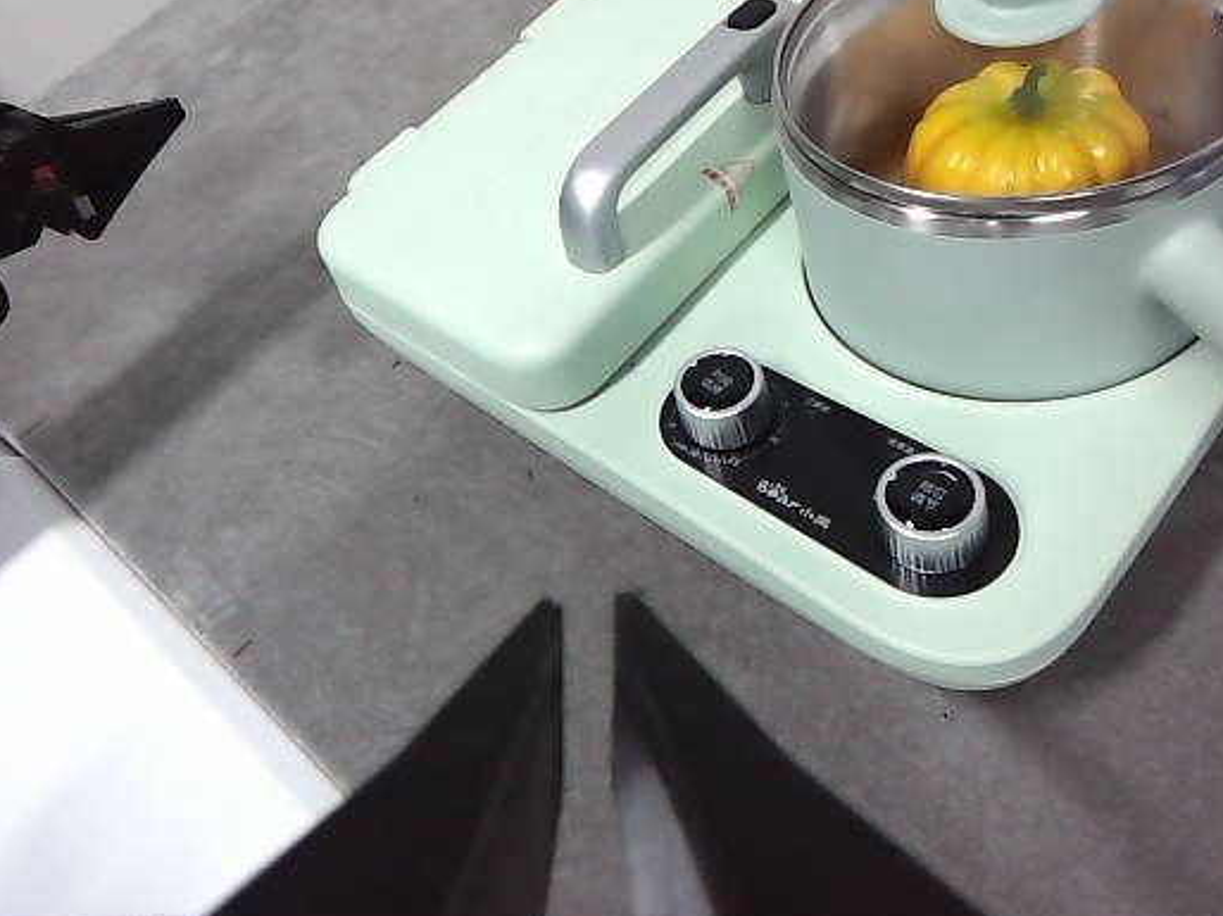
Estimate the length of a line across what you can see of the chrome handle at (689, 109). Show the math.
Real size ~ 13.2 cm
Edge pixels: (564, 246), (786, 4)
Size in the image = sqrt((786 - 564)**2 + (246 - 4)**2) = 328 px
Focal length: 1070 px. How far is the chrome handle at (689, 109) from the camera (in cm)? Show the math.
Depth = focal length * real size / size in the image = 1070 * 13.2 / 328 = 43.1 cm
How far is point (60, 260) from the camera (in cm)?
68.6
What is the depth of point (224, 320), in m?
0.605
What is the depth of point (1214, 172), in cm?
30.3
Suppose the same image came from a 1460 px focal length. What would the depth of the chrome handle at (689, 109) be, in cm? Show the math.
Depth = focal length * real size / size in the image = 1460 * 13.2 / 328 = 58.8 cm
